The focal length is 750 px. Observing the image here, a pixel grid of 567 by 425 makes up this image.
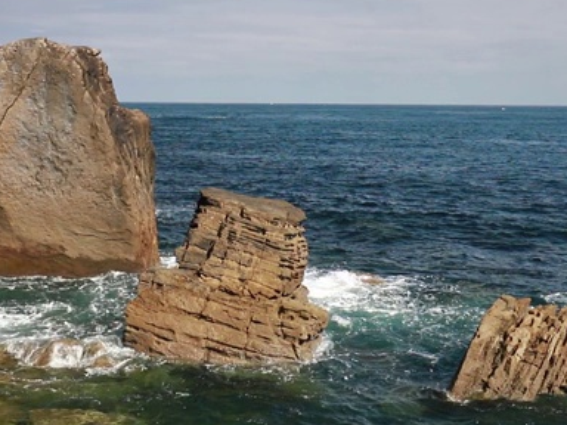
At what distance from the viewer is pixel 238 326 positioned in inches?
746

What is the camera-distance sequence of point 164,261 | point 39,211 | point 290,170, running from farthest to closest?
point 290,170, point 164,261, point 39,211

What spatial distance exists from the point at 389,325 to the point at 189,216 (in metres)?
18.4

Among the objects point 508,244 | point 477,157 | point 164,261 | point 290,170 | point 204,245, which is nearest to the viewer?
point 204,245

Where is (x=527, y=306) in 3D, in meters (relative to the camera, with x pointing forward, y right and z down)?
(19.17, 6.02, 2.32)

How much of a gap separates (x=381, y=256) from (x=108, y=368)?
16.9 m

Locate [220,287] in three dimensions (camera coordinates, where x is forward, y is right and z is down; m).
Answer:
(19.37, -1.63, 1.93)

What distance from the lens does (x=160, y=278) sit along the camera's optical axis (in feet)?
63.2

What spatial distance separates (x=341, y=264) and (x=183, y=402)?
14911 mm

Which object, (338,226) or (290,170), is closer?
(338,226)

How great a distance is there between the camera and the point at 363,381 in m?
18.7

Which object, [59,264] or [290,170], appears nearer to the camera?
[59,264]

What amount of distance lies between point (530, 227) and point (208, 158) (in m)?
38.4

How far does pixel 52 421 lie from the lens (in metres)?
14.8

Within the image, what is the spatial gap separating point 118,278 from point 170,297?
667 centimetres

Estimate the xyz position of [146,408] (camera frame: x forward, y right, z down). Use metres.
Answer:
(16.03, -2.94, 4.21)

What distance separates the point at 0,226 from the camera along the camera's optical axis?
24.1 m

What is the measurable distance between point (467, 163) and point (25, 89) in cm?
5540

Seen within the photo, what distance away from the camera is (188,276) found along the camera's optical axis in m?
19.6

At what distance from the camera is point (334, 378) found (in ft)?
61.1

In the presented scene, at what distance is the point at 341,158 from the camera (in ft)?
247

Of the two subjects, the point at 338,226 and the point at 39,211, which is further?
the point at 338,226

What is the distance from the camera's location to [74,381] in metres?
17.1
